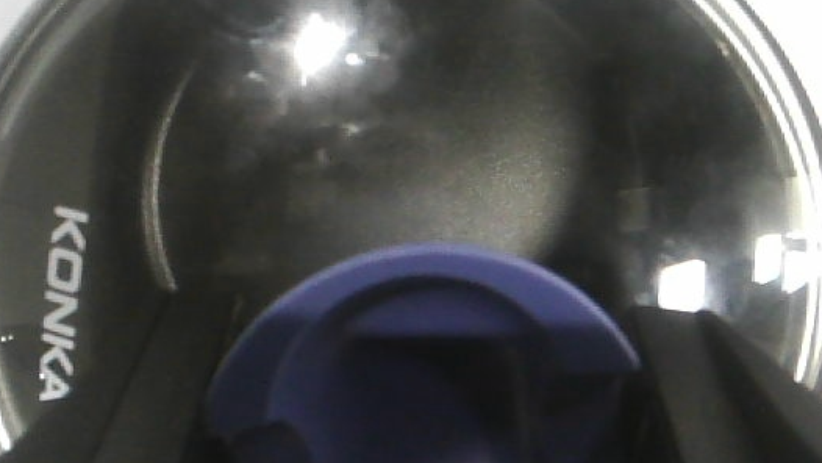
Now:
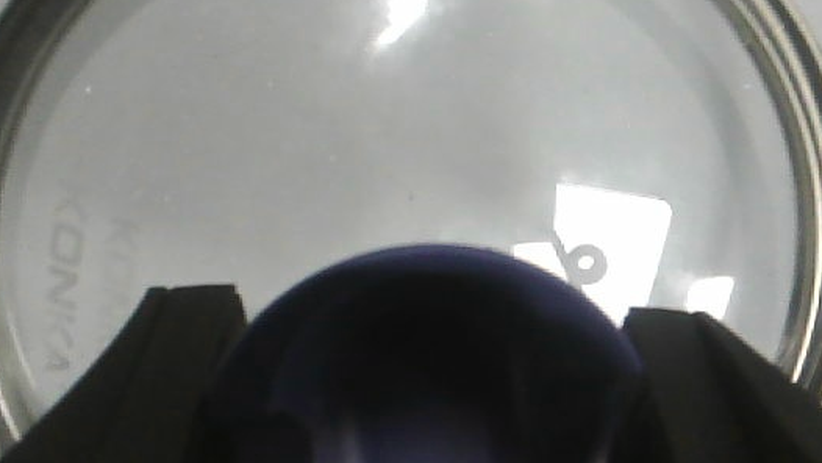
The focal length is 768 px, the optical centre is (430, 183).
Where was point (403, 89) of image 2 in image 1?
out of view
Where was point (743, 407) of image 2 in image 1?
on the gripper
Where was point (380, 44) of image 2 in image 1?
out of view
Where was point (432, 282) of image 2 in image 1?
moved
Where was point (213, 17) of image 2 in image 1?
out of view
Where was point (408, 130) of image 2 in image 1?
out of view
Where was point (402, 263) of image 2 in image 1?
moved
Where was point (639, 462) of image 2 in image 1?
on the gripper
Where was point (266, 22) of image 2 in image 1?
out of view
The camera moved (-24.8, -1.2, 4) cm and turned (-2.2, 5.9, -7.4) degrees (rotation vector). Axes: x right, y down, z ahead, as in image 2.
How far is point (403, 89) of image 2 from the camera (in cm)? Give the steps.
In image 1: out of view, so can't triangulate
Estimated depth ~ 14.5 cm
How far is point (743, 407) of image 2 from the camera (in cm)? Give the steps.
In image 1: it moves with the camera, so can't triangulate
Estimated depth ~ 9.3 cm
